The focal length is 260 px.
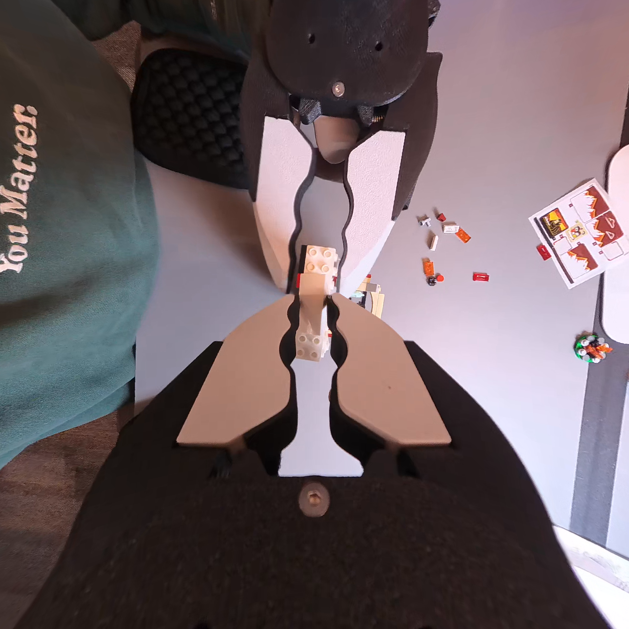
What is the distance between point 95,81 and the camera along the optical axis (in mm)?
246

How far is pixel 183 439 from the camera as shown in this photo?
6.4 cm

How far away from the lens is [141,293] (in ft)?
1.005

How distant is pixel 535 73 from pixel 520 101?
0.033 metres

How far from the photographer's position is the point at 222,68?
290mm

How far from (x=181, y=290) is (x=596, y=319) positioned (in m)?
0.503

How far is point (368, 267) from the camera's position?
0.501 ft

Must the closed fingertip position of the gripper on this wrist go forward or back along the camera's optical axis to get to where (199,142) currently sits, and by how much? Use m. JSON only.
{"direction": "forward", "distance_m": 0.153}

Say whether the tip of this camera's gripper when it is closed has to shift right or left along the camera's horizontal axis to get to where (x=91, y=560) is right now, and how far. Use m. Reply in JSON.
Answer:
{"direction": "left", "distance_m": 0.038}

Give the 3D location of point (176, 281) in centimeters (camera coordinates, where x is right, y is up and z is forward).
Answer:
(-17.3, 4.2, 33.1)

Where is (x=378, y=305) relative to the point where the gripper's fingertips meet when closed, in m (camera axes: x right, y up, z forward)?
(0.065, 0.001, 0.121)

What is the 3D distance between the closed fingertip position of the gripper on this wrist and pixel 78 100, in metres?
0.286

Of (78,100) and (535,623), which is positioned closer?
(535,623)

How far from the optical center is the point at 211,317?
0.333m

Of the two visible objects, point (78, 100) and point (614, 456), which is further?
point (614, 456)

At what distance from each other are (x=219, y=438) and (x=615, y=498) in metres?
0.517

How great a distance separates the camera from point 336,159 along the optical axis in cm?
15.5

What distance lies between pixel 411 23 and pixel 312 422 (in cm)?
34.8

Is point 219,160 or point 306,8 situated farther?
point 219,160

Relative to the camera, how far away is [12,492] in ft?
3.972

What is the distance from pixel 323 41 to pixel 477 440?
0.541ft

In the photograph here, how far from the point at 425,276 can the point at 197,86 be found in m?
0.337

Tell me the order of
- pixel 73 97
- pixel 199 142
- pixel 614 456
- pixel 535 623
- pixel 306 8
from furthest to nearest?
pixel 614 456 > pixel 199 142 > pixel 73 97 > pixel 306 8 > pixel 535 623

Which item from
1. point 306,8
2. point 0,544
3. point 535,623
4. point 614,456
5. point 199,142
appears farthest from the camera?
point 0,544

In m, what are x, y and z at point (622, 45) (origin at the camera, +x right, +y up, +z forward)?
(0.340, 0.297, 0.291)

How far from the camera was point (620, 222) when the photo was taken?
0.986 ft

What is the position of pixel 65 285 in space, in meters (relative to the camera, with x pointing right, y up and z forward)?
(-0.219, 0.026, 0.232)
